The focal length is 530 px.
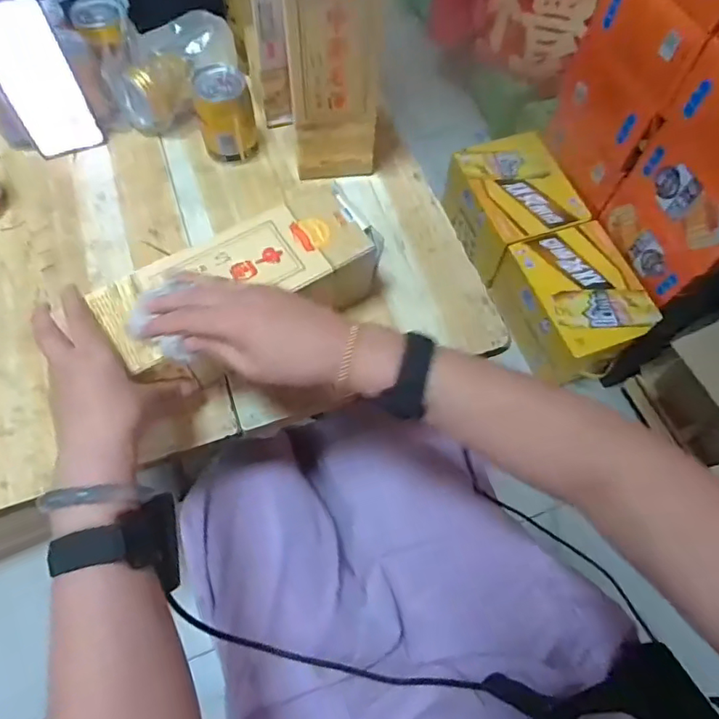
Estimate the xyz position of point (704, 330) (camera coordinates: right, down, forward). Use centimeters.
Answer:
(51.0, -4.3, 77.9)

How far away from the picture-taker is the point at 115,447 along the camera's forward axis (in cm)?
35.6

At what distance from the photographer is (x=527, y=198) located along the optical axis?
1123 millimetres

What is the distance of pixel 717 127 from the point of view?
2.637 feet

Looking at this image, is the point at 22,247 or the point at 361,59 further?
the point at 22,247

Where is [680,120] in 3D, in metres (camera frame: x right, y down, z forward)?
(0.525, -0.390, 0.863)

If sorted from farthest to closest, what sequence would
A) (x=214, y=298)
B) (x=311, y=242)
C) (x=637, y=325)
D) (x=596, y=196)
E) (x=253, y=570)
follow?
(x=596, y=196) > (x=637, y=325) > (x=253, y=570) > (x=311, y=242) > (x=214, y=298)

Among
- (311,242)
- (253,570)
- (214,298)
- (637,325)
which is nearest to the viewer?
(214,298)

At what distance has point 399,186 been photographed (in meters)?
0.646

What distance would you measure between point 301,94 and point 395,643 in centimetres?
56.4

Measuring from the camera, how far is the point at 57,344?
0.423 m

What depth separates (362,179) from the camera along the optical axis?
645 millimetres

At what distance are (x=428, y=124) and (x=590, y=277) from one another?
0.884m

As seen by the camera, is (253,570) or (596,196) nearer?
(253,570)

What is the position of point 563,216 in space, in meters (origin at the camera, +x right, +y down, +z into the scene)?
(0.440, -0.309, 1.138)

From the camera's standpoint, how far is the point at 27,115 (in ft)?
1.936

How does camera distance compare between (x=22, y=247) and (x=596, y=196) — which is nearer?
(x=22, y=247)

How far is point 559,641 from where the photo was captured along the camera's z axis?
0.493 m

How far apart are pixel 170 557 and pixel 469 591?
12.17 inches

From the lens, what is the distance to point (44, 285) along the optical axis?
562mm

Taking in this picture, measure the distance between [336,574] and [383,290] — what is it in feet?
1.022

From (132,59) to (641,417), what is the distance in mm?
1053

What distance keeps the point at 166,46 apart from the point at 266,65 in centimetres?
12.9
